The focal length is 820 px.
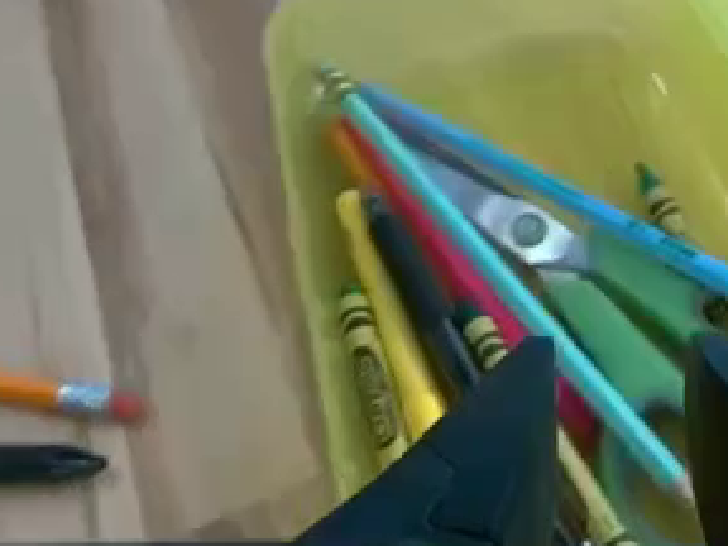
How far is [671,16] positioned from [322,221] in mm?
137

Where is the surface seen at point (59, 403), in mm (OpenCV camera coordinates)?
(-78, 34, 240)

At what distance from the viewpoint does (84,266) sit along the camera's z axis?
10.62 inches

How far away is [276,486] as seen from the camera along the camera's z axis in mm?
219

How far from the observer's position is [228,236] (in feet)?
0.88

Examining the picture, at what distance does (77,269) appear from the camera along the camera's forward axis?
270mm

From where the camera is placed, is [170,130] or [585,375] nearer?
[585,375]

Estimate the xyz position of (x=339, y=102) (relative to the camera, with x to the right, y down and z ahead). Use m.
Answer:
(-0.007, -0.057, 0.278)

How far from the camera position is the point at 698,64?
24.9cm

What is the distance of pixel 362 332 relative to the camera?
0.23 metres

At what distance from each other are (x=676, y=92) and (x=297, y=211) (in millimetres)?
134

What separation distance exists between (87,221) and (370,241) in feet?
0.32

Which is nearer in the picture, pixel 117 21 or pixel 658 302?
pixel 658 302

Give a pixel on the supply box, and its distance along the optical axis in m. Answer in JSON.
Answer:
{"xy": [549, 251], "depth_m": 0.232}

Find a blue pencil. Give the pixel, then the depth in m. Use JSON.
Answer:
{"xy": [549, 185], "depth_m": 0.242}

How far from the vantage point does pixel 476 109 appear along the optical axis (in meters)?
0.28

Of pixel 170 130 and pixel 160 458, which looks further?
pixel 170 130

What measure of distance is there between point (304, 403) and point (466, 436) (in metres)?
0.16

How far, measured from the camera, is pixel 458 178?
0.26m
